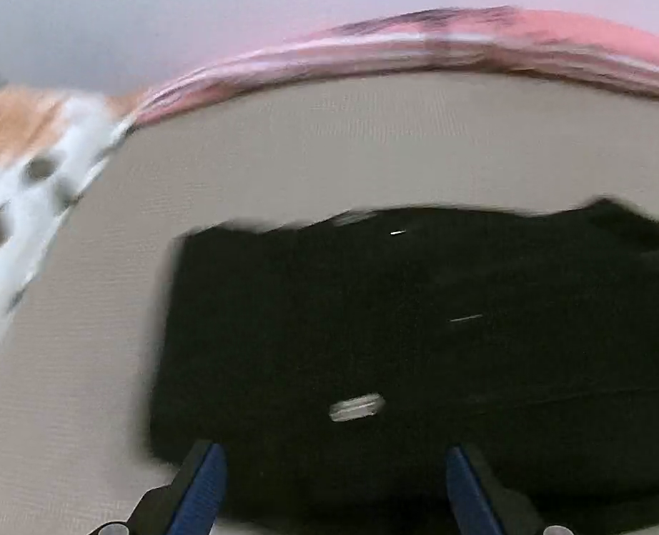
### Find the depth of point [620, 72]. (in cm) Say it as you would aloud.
Forty-seven centimetres.

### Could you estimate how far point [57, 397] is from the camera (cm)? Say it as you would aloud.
Twenty-six centimetres.

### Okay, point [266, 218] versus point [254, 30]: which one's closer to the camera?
Point [266, 218].

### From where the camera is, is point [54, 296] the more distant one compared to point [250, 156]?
No.

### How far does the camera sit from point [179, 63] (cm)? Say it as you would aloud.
Sixty-eight centimetres.

